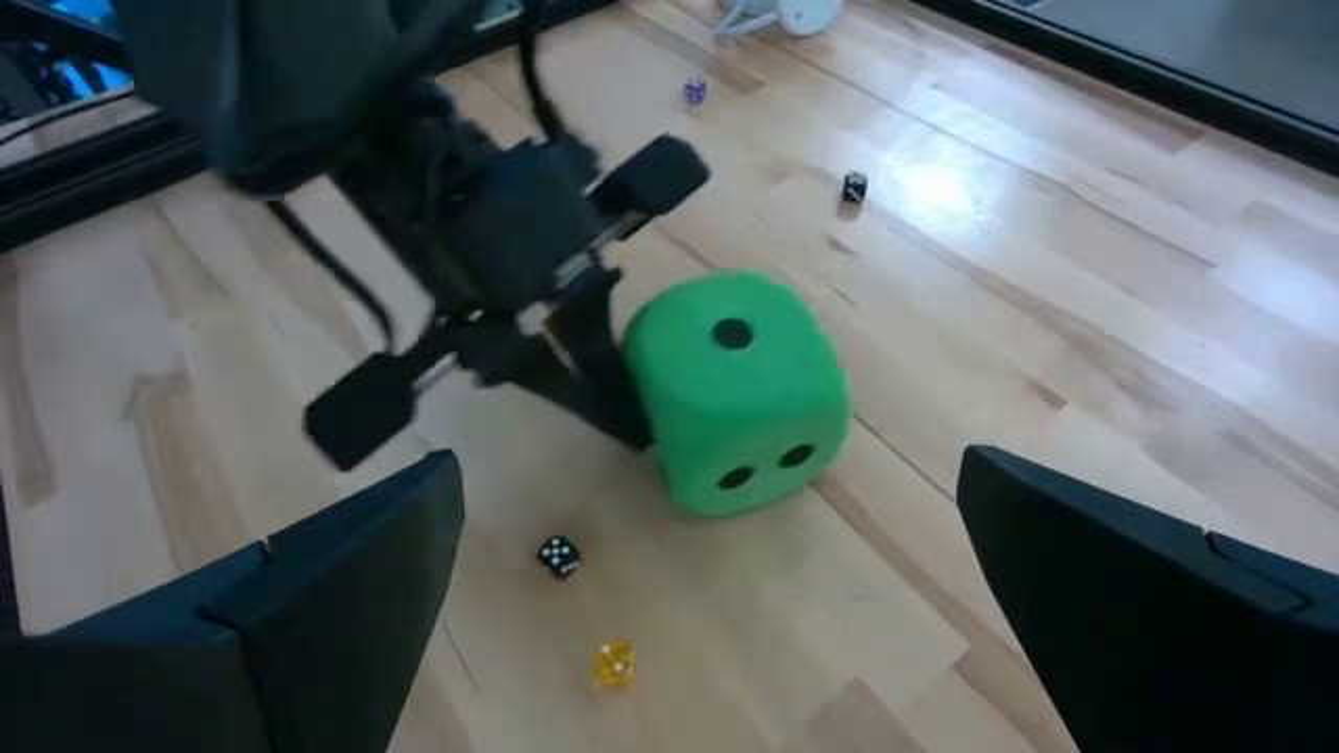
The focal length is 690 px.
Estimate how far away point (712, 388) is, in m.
0.259
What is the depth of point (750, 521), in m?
0.311
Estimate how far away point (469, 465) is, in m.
0.339
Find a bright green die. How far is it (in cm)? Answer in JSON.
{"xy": [727, 352], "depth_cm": 26.9}
